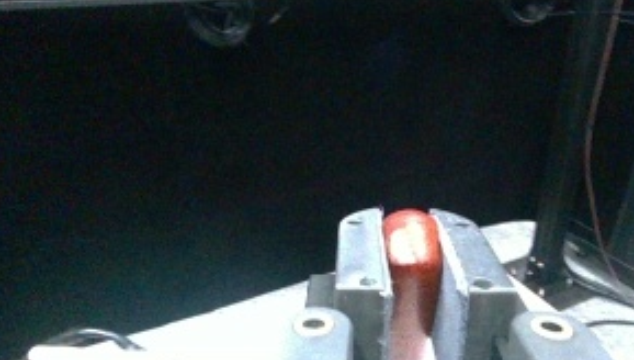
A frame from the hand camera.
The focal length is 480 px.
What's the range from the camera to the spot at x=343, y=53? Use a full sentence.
Relative to the camera, the spot at x=343, y=53 sits at a depth of 107.9 cm.

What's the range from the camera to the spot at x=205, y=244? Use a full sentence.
Relative to the camera, the spot at x=205, y=244 sits at a depth of 112.1 cm.

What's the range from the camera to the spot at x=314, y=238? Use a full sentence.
Relative to the camera, the spot at x=314, y=238 sits at a depth of 123.9 cm.

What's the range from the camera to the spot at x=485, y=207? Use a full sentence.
Relative to the camera, the spot at x=485, y=207 sits at a depth of 147.2 cm.

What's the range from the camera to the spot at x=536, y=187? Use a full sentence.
Relative to the camera, the spot at x=536, y=187 sits at a depth of 153.5 cm.

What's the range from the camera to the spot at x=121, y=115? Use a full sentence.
Relative to the camera, the spot at x=121, y=115 sits at a depth of 94.9 cm.

